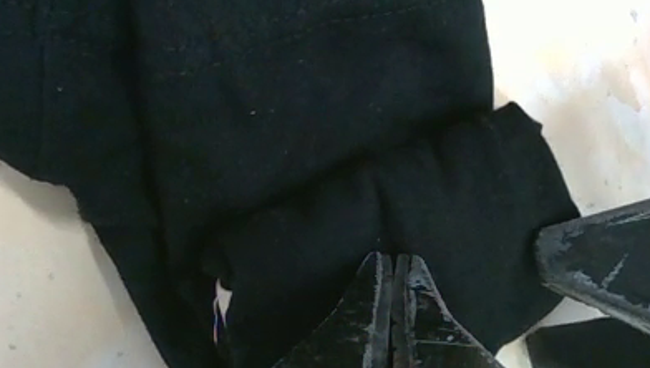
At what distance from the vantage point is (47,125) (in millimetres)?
132

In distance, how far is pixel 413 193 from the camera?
0.491 feet

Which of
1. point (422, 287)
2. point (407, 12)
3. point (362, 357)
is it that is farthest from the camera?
point (407, 12)

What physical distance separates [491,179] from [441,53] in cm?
3.1

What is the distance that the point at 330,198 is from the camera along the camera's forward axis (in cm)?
14.5

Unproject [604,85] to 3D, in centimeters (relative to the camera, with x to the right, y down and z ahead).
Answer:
(8.5, -3.0, 21.0)

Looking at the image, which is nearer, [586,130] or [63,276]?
[63,276]

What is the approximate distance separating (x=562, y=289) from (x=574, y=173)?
67mm

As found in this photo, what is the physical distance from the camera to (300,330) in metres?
0.141

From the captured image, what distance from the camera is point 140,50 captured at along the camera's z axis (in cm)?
12.9

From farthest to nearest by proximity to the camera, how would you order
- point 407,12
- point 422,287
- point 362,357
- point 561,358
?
1. point 561,358
2. point 407,12
3. point 422,287
4. point 362,357

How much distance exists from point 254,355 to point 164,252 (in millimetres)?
27

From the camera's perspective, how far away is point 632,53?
21.5 centimetres

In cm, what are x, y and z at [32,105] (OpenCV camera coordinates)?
(-5.1, -1.4, 13.1)

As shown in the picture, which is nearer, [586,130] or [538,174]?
[538,174]

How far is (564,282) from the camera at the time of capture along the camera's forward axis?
147mm

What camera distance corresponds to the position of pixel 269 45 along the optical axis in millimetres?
140

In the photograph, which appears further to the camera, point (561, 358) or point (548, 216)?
point (561, 358)

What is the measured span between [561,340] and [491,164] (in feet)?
0.215

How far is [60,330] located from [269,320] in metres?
0.041

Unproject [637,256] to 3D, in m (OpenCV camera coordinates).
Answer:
(0.065, 0.015, 0.144)

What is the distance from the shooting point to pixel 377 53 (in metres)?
0.153

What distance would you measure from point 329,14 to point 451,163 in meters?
0.041
